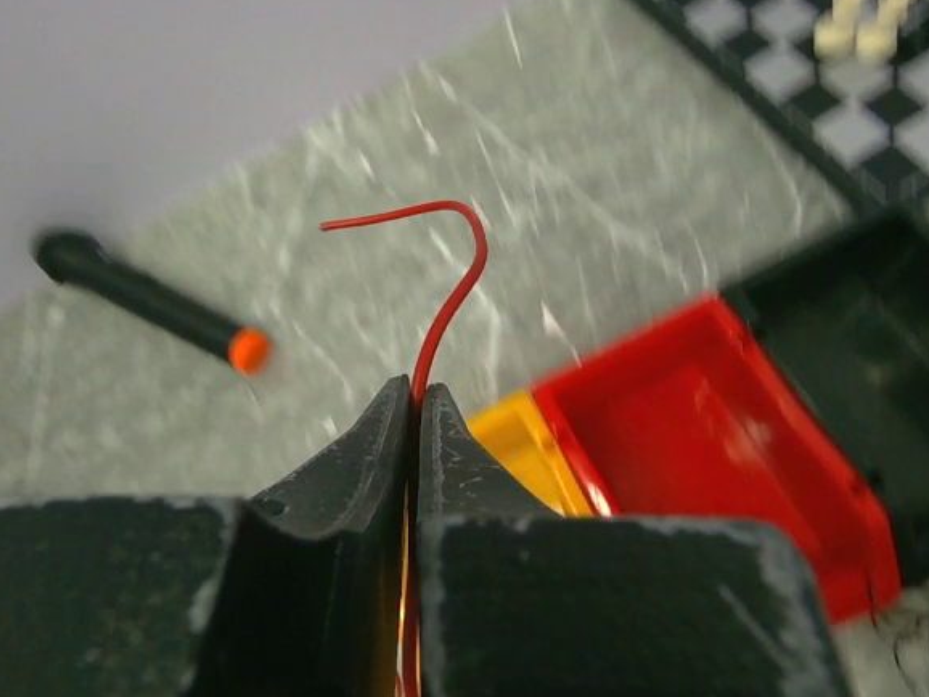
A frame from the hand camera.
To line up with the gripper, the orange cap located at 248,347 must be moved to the right in this image.
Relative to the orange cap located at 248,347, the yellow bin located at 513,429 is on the right in the image.
